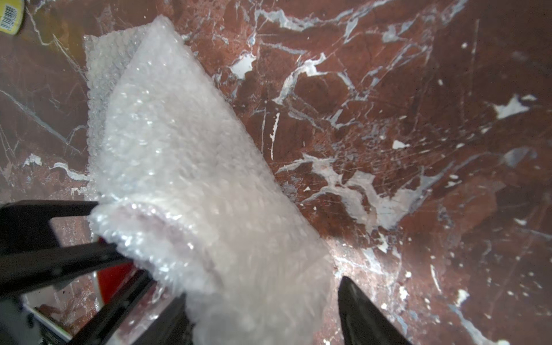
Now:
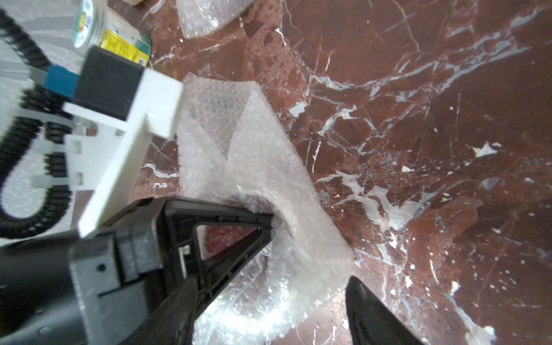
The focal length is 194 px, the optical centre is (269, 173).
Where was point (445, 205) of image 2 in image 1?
[452, 192]
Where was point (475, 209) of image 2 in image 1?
[494, 194]
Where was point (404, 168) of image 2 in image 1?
[395, 144]
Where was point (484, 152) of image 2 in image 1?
[509, 111]
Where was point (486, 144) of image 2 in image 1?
[514, 98]
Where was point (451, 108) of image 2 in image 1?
[464, 45]
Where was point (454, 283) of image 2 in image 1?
[461, 291]
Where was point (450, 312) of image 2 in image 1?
[456, 326]
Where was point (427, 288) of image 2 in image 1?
[427, 300]
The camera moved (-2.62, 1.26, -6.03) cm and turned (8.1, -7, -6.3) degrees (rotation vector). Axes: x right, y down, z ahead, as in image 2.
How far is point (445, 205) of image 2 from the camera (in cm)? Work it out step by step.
In image 1: (452, 192)
Lens distortion: small
Without the rotation = (452, 192) rotated by (-8.1, 7, 6.3) degrees = (505, 250)
Disparity in x = 505 - 445 = 60 px
Pixels from centre = 505 - 269 = 236 px
Depth = (focal length * move right - pixels from centre * move ahead) / disparity = (194 * (-2.62) - 236 * (-6.03)) / 60 = (-508.28 - (-1423.08)) / 60 = 914.8 / 60 = 15.2 cm
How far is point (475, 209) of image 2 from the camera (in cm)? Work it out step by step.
In image 1: (494, 194)
Lens distortion: small
Without the rotation = (494, 194) rotated by (-8.1, 7, 6.3) degrees = (564, 261)
Disparity in x = 564 - 475 = 89 px
Pixels from centre = 564 - 269 = 295 px
Depth = (focal length * move right - pixels from centre * move ahead) / disparity = (194 * (-2.62) - 295 * (-6.03)) / 89 = (-508.28 - (-1778.85)) / 89 = 1270.57 / 89 = 14.3 cm
